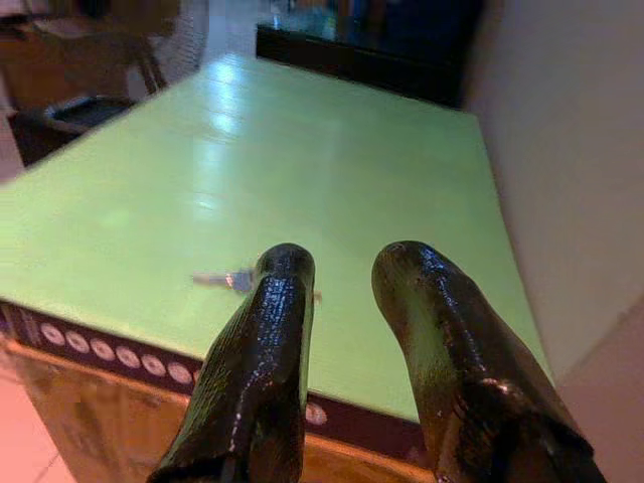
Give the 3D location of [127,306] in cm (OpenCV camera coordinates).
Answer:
(-12.9, 4.6, 27.0)

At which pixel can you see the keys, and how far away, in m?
(229, 281), 0.301 m

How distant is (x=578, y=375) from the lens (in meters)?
0.254

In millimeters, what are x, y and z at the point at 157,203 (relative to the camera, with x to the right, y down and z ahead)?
(-145, -28, 360)

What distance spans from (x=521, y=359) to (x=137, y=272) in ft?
0.929

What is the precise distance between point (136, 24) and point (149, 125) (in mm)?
490

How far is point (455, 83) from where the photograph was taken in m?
0.951

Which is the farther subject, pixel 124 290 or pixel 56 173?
pixel 56 173

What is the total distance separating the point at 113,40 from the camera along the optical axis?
33.28 inches

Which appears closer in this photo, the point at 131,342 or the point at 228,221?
the point at 131,342

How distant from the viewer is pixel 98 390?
11.35 inches

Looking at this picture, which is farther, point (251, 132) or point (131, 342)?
point (251, 132)

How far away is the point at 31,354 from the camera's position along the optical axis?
287 mm

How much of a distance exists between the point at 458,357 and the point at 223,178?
1.234 ft

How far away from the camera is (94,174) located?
380mm

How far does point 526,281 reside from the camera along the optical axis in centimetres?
36.1

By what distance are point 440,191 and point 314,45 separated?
663mm

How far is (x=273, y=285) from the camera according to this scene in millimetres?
77
